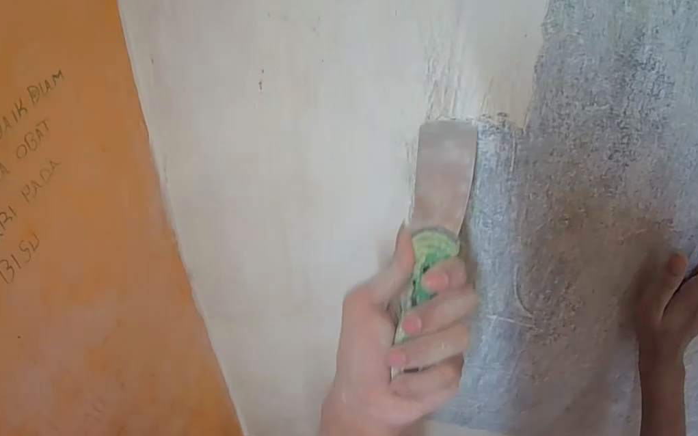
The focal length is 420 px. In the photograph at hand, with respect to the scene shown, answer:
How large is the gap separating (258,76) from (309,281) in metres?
0.205

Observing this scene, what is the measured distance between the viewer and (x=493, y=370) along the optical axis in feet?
1.391

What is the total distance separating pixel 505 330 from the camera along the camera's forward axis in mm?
387

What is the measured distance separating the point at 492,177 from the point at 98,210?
30.0cm

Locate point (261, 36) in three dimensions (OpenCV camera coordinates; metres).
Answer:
(-0.056, -0.129, 0.272)

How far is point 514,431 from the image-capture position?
1.574ft

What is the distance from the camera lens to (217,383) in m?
0.547

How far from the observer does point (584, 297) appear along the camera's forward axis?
1.113 feet

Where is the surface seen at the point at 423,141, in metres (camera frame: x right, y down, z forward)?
(0.053, -0.054, 0.289)

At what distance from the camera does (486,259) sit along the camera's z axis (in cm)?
34.5

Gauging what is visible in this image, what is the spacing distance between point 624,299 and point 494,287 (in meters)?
0.134

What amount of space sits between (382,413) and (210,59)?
279 millimetres

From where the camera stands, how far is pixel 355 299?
0.267 meters

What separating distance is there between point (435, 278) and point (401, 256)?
0.091 ft

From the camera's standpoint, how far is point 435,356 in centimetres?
23.9

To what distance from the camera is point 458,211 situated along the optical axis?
274 millimetres

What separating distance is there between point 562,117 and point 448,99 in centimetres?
8.1

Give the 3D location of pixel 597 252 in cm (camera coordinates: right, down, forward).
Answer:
(21.1, 1.9, 31.1)
